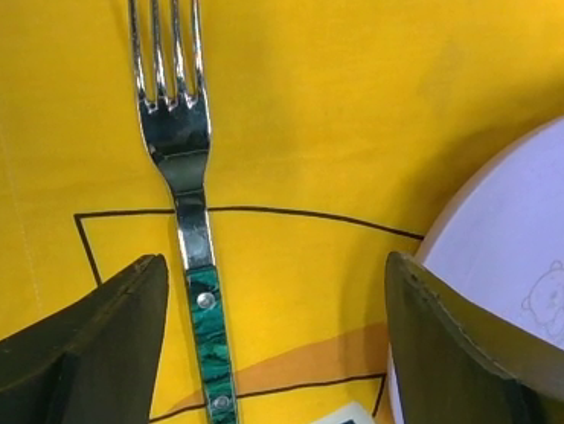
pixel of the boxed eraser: No boxed eraser in this image
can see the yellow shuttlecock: No
